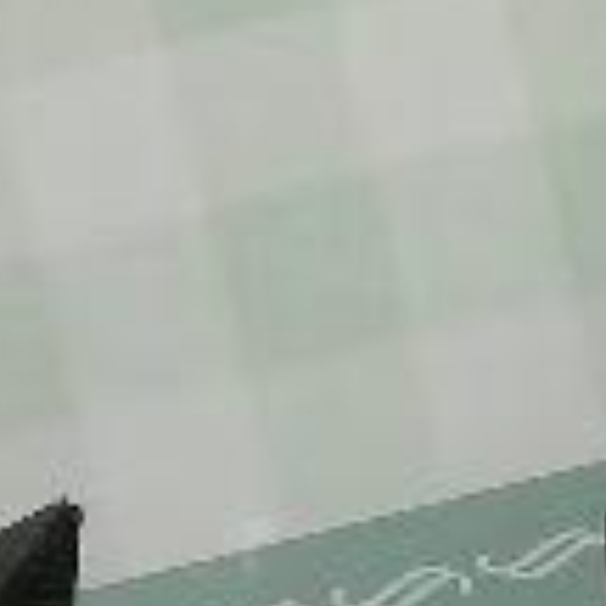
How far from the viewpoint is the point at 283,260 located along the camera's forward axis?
0.309 metres

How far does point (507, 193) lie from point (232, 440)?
8.5 centimetres

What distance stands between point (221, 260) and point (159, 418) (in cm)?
3.9

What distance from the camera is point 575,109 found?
0.307m

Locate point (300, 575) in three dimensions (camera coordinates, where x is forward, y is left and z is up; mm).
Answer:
(310, 1, -63)

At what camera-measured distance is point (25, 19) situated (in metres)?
0.309

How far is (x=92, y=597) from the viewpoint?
311mm

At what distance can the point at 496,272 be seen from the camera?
12.13 inches

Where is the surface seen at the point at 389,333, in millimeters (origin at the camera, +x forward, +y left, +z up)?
(309, -20, -7)

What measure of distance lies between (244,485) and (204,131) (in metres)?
0.081

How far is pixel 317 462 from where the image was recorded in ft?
1.016

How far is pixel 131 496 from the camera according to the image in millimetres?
310

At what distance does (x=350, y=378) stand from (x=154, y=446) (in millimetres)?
48

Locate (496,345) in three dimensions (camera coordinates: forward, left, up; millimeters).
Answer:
(309, -44, -10)

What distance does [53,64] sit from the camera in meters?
0.309

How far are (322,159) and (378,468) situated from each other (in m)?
0.072

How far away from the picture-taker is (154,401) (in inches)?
12.20

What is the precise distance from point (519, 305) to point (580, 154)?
0.123 feet
